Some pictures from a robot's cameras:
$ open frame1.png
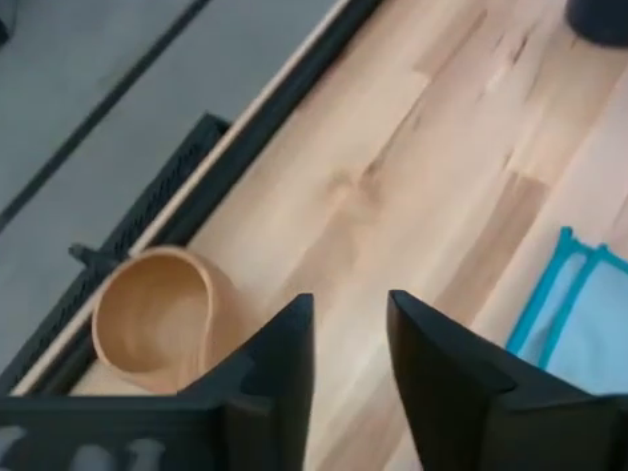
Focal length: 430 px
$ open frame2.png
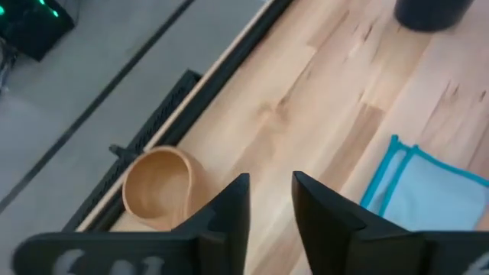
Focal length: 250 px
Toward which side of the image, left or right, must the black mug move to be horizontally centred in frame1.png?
left
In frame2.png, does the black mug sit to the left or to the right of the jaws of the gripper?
right
